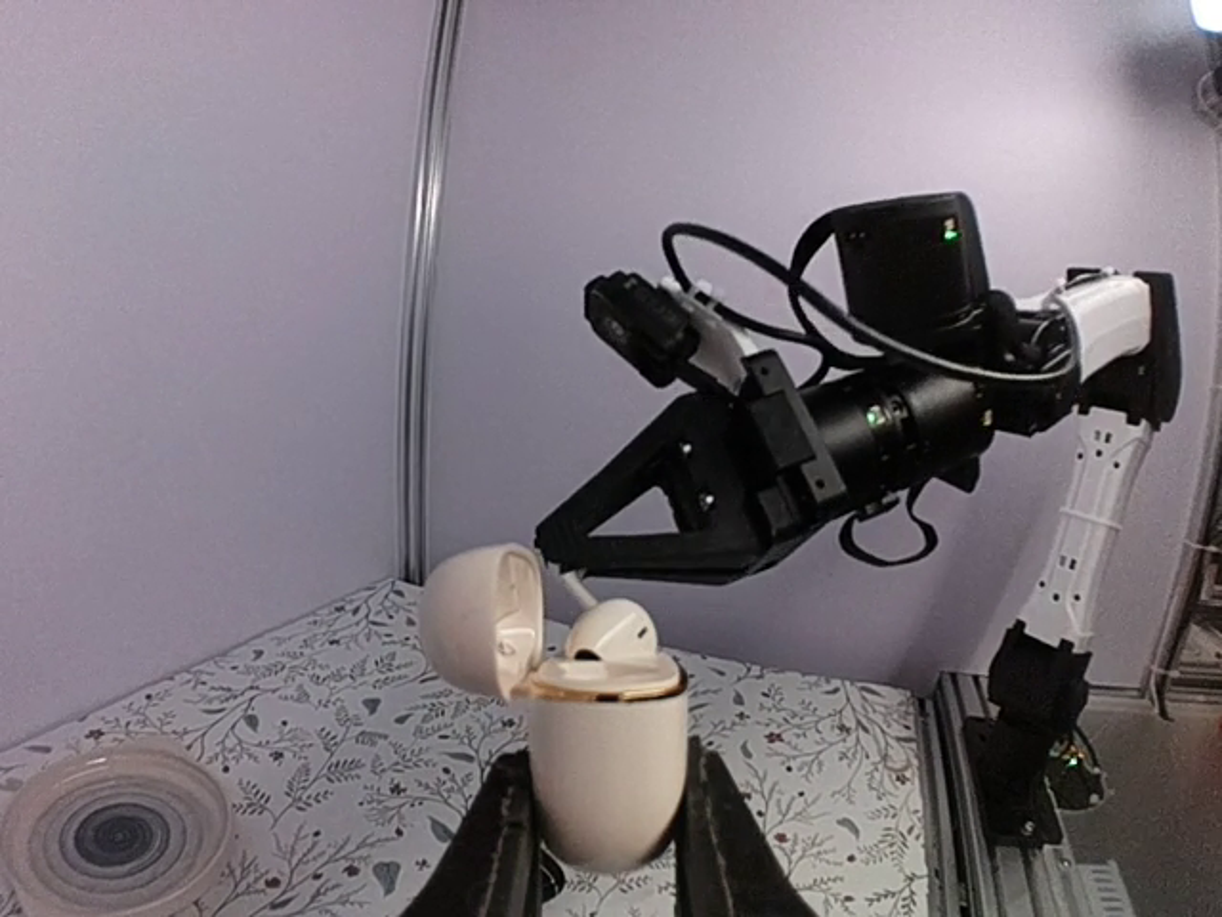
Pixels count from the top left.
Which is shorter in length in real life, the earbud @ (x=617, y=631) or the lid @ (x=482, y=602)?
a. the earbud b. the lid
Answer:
a
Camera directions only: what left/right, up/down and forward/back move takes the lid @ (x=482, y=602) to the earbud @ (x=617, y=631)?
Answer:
right by 18 millimeters, then down by 5 millimeters, then forward by 4 millimeters
